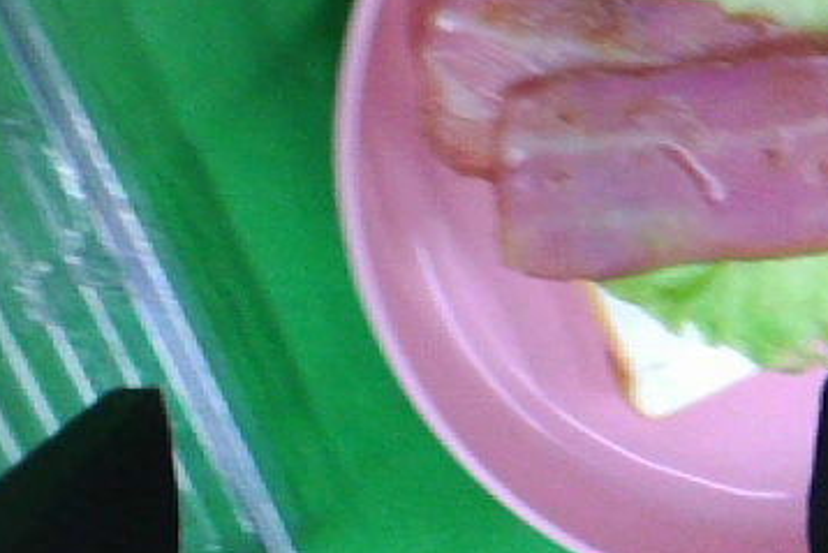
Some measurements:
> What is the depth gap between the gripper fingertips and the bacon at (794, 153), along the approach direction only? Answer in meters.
0.125 metres.
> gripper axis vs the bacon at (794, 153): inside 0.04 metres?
No.
